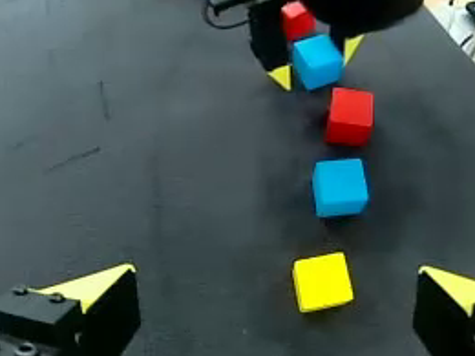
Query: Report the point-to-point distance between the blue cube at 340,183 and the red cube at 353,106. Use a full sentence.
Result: The actual distance between the blue cube at 340,183 and the red cube at 353,106 is close to 0.061 m.
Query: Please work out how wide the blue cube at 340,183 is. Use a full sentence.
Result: For the blue cube at 340,183, the width is 0.035 m.
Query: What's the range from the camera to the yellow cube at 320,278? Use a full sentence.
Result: The scene depth at the yellow cube at 320,278 is 0.214 m.
